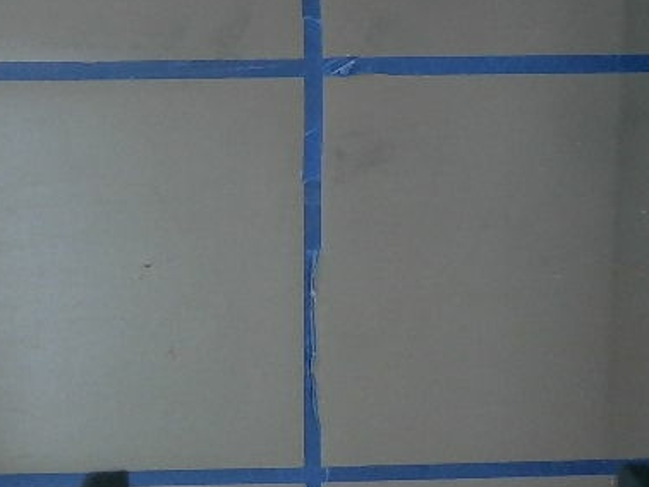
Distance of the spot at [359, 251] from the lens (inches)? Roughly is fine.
18 in
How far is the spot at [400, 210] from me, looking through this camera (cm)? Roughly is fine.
45 cm
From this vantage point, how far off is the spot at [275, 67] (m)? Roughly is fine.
0.43 m
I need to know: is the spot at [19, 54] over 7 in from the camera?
yes
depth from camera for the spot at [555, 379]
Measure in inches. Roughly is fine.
19 in
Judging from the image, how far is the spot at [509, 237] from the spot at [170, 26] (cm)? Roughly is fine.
22 cm
